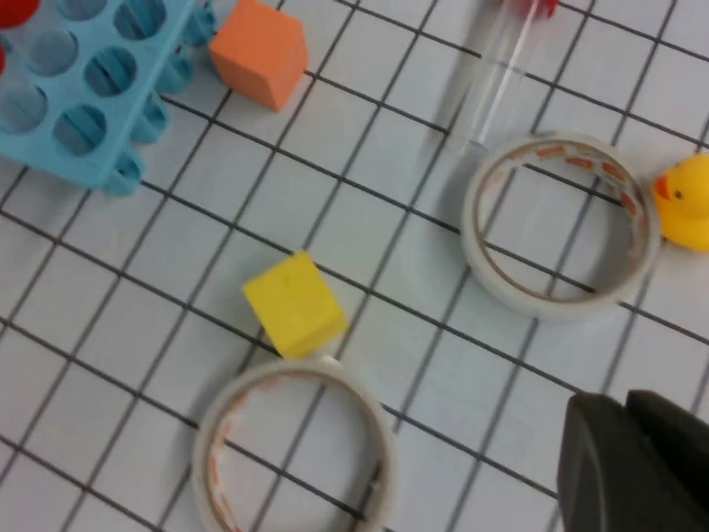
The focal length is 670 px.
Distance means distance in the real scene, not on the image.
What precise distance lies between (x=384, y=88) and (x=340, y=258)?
0.344 ft

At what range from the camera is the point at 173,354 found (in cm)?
34.5

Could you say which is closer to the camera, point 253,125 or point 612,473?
point 612,473

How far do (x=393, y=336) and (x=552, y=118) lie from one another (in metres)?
0.147

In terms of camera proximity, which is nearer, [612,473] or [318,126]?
[612,473]

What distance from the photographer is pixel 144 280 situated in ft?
1.178

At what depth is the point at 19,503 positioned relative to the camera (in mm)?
329

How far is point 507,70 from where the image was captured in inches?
14.59

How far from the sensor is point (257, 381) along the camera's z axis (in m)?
0.329

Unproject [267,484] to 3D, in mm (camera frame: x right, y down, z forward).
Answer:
(-43, 101, 322)

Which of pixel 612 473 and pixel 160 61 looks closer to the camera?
pixel 612 473

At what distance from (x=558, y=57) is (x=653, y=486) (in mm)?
332

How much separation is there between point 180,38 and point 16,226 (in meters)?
0.139

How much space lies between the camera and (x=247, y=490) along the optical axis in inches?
12.64

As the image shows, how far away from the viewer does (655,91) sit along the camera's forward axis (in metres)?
0.364

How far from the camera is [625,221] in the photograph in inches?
13.56

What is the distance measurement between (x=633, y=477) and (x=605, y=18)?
0.356 metres

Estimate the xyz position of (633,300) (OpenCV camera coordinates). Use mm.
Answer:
(135, 14, 331)

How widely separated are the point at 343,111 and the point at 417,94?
1.65 inches

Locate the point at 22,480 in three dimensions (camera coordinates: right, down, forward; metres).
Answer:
(-0.164, 0.102, 0.332)

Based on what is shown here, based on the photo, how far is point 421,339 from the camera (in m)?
0.334
